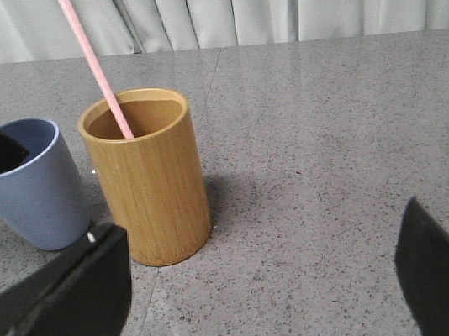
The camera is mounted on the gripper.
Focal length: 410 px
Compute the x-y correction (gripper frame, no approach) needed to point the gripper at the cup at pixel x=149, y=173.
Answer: Move 8 centimeters to the left and 6 centimeters down.
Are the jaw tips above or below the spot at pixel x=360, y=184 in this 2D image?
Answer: In the 2D image, the jaw tips are below the spot at pixel x=360, y=184.
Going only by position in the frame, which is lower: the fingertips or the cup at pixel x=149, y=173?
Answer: In the frame, the fingertips appear lower than the cup at pixel x=149, y=173.
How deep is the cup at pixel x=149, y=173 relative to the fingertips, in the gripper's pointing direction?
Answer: It's 17 centimeters.
